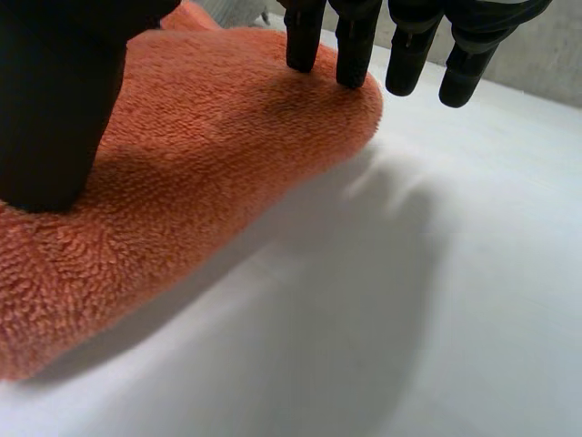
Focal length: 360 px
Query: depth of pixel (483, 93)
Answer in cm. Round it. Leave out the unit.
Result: 44
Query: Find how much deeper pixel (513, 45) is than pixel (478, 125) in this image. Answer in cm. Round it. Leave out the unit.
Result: 18
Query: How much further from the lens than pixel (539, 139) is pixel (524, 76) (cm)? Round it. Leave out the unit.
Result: 18
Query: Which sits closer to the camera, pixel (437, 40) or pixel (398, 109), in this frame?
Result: pixel (398, 109)
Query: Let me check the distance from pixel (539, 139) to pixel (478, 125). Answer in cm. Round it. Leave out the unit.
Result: 6
